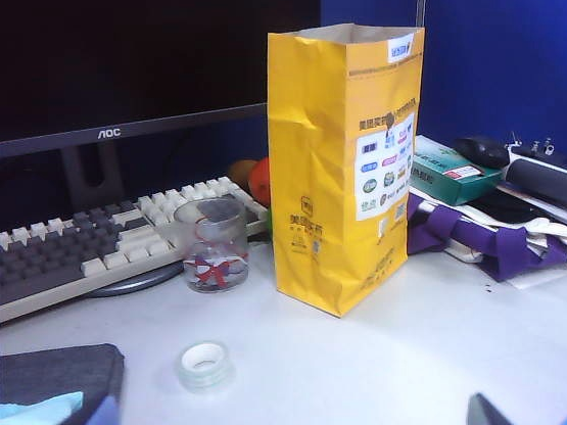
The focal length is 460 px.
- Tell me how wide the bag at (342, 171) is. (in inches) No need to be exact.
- About 6 in
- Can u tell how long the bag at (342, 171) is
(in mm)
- About 319 mm
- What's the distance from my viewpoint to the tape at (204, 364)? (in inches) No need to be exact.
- About 17 in
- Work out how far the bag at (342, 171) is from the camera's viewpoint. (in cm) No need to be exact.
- About 42 cm
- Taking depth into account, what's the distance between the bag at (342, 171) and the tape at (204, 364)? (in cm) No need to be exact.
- About 22 cm
